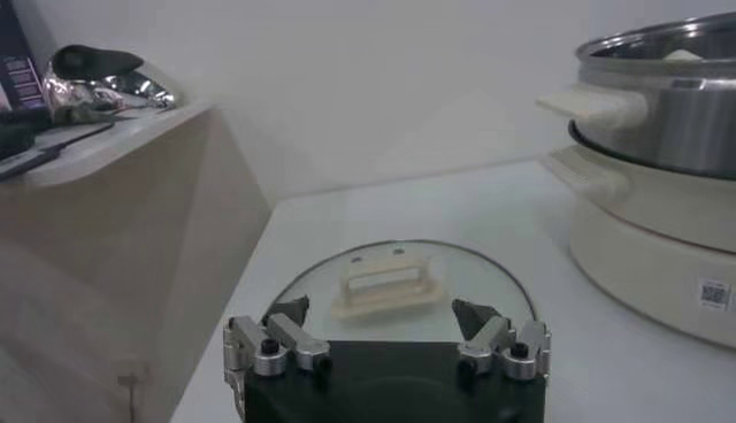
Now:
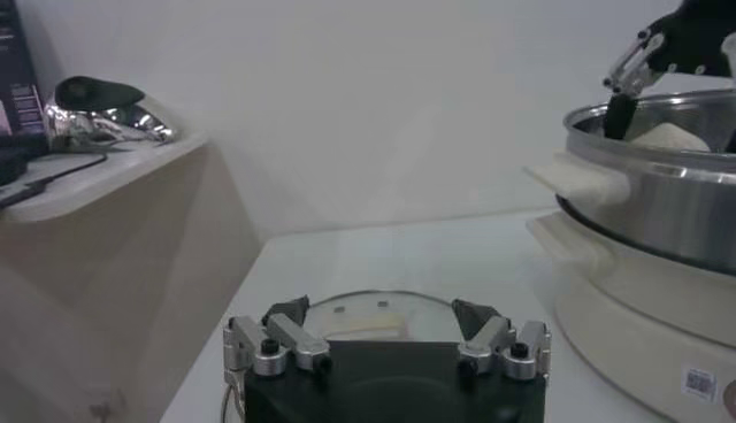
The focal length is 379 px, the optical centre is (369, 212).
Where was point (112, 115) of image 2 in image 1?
[111, 83]
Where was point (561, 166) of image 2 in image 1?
[575, 94]
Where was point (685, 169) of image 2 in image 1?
[705, 80]
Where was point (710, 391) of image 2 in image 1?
[724, 300]
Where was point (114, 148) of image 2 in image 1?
[117, 117]
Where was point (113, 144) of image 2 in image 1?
[115, 113]
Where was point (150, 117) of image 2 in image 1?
[150, 83]
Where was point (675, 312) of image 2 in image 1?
[692, 228]
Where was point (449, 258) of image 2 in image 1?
[459, 207]
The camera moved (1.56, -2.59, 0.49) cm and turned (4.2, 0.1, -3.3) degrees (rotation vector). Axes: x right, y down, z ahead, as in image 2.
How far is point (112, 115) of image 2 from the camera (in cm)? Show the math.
Match in image 1: (111, 83)
Lens distortion: small
Without the rotation = (111, 83) rotated by (-4.2, -0.1, 3.3) degrees = (123, 99)
Parallax in y = 99 - 115 = -16 px
Pixels from centre = 99 - 212 = -113 px
Depth = (focal length × move down - pixels from centre × move ahead) / parallax = (379 × (-2.59) - (-113) × 0.49) / (-16) = (-981.61 - (-55.37)) / (-16) = -926.24 / (-16) = 57.9 cm
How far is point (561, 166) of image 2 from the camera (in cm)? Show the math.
Match in image 1: (575, 94)
Lens distortion: small
Without the rotation = (575, 94) rotated by (-4.2, -0.1, 3.3) degrees = (576, 136)
Parallax in y = 136 - 166 = -30 px
Pixels from centre = 136 - 212 = -76 px
Depth = (focal length × move down - pixels from centre × move ahead) / parallax = (379 × (-2.59) - (-76) × 0.49) / (-30) = (-981.61 - (-37.24)) / (-30) = -944.37 / (-30) = 31.5 cm
